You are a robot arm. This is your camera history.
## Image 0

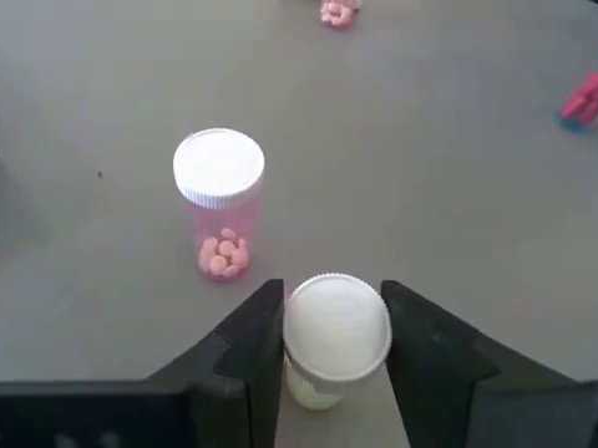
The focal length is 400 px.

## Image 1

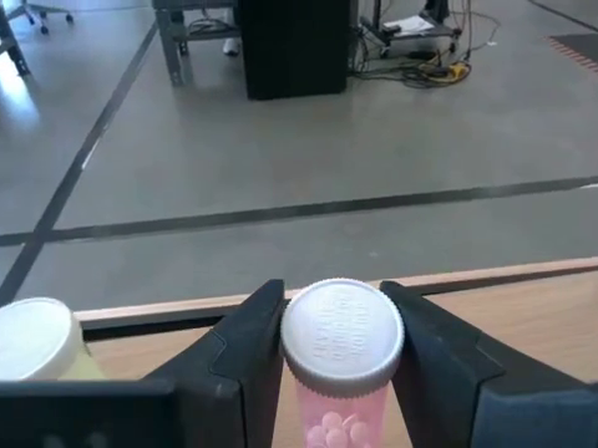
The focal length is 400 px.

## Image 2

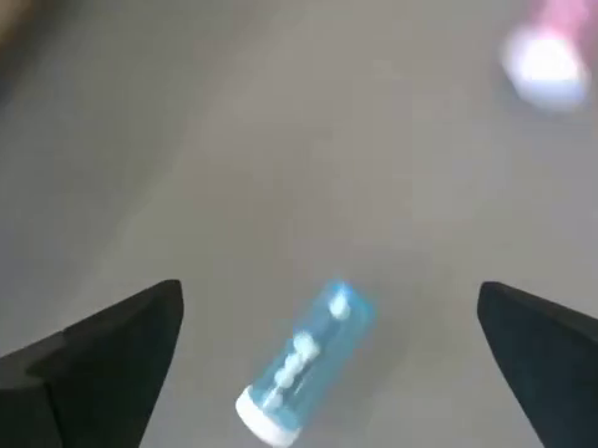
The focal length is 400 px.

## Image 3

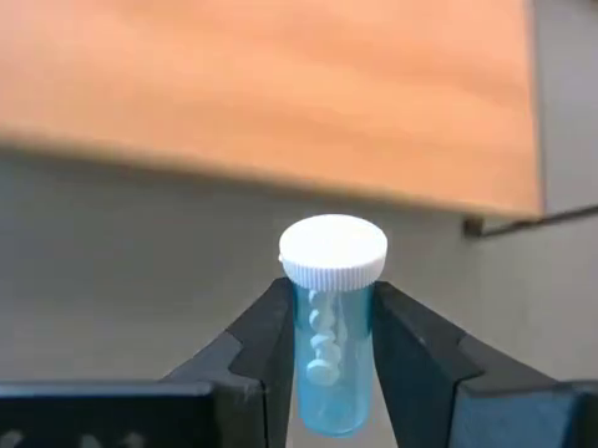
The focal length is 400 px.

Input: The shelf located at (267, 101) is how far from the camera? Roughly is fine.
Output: ~16 cm
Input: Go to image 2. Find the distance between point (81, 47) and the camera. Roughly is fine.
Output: ~16 cm
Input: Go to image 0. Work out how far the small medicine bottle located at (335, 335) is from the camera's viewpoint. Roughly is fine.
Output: ~9 cm
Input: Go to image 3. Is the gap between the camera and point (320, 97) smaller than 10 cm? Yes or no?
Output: no
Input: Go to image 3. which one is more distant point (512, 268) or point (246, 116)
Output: point (512, 268)
